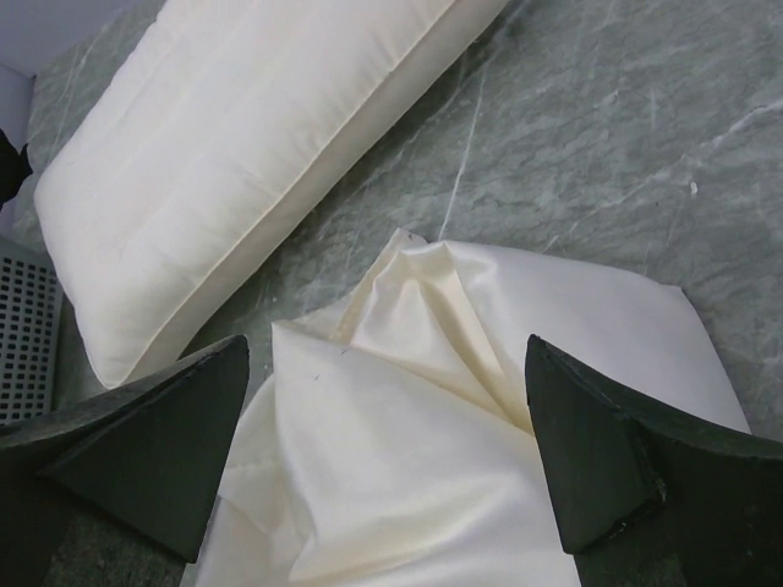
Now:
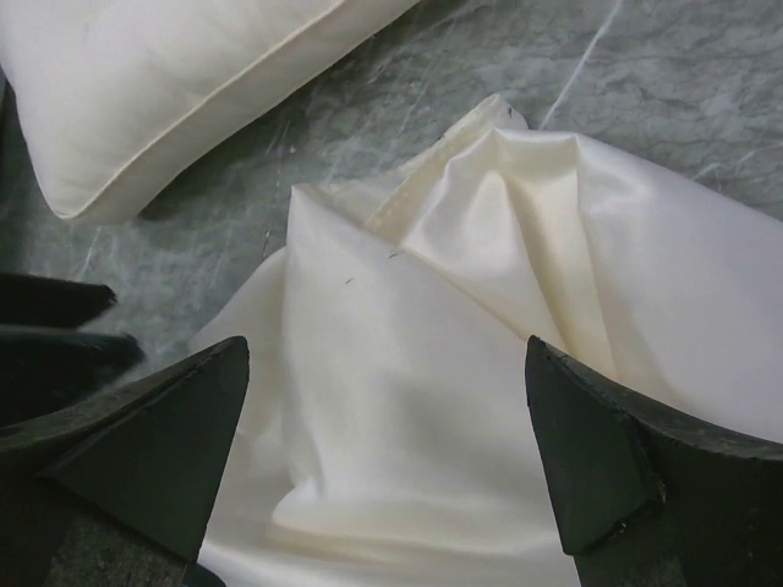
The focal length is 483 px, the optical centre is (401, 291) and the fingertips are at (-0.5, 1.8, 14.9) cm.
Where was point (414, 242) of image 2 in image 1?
[359, 340]
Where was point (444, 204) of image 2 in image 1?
[376, 309]
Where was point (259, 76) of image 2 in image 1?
[239, 254]
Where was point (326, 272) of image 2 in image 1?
[301, 375]
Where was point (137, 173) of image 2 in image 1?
[163, 341]
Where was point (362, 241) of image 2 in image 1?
[324, 348]
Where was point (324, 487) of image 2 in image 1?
[318, 538]
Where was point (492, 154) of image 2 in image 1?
[404, 267]
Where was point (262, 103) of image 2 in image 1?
[245, 272]
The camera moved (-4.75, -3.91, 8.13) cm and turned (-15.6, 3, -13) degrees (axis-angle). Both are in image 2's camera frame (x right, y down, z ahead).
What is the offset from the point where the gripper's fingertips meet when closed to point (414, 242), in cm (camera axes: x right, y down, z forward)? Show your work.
Same point in image 1: (359, 340)
Lens distortion: small
With the camera's turn undone = (359, 340) rotated by (15.6, -3, 13) degrees = (338, 195)
Shift in x = 338 − 414 = -76 px
Pixels from centre = 338 − 401 = -63 px
Depth = (focal length × move right − pixels from centre × move ahead) / shift = (483 × (-4.75) − (-63) × 8.13) / (-76) = (-2294.25 − (-512.19)) / (-76) = -1782.06 / (-76) = 23.4 cm
Right of the camera = (x − centre x) × depth / focal length = (414 − 401) × 23.4 / 483 = 0.6 cm
Down from the camera = (y − centre y) × depth / focal length = (242 − 291) × 23.4 / 483 = -2.4 cm
Offset = (right, down, depth) − fingertips = (0.6, -2.4, 23.4) − (-0.5, 1.8, 14.9) = (1.1, -4.2, 8.5) cm
Is that point where the fingertips would close? no
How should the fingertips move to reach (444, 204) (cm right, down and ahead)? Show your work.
Same point in image 1: (376, 309)
Lens distortion: small
With the camera's turn undone = (376, 309) rotated by (15.6, -3, 13) degrees = (361, 167)
Shift in x = 361 − 444 = -83 px
Pixels from centre = 361 − 401 = -40 px
Depth = (focal length × move right − pixels from centre × move ahead) / shift = (483 × (-4.75) − (-40) × 8.13) / (-83) = (-2294.25 − (-325.2)) / (-83) = -1969.05 / (-83) = 23.7 cm
Right of the camera = (x − centre x) × depth / focal length = (444 − 401) × 23.7 / 483 = 2.1 cm
Down from the camera = (y − centre y) × depth / focal length = (204 − 291) × 23.7 / 483 = -4.3 cm
Offset = (right, down, depth) − fingertips = (2.1, -4.3, 23.7) − (-0.5, 1.8, 14.9) = (2.6, -6.1, 8.8) cm
Is that point where the fingertips would close? no
